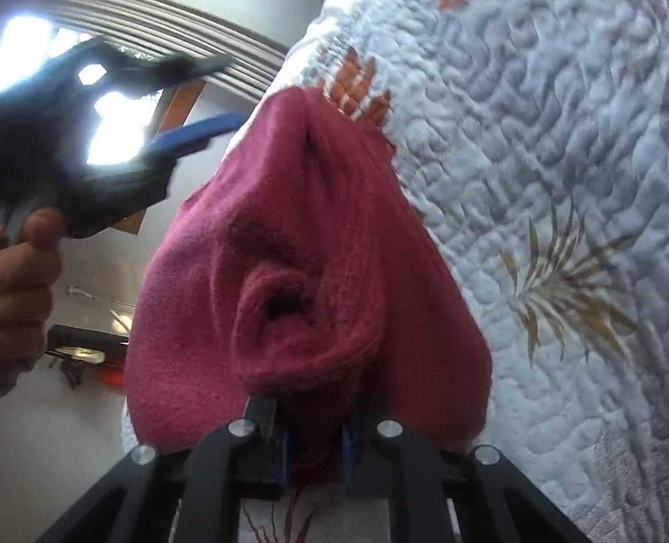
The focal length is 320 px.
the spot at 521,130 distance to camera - 13.2 cm
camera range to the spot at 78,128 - 10.3 cm
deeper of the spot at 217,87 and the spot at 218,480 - the spot at 217,87
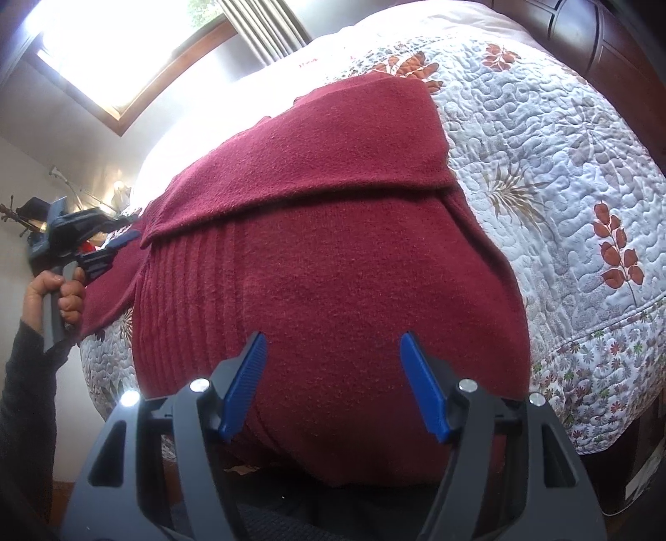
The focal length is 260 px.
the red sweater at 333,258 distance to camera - 19.7 cm
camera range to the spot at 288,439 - 17.3 cm
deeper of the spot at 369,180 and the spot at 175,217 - the spot at 175,217
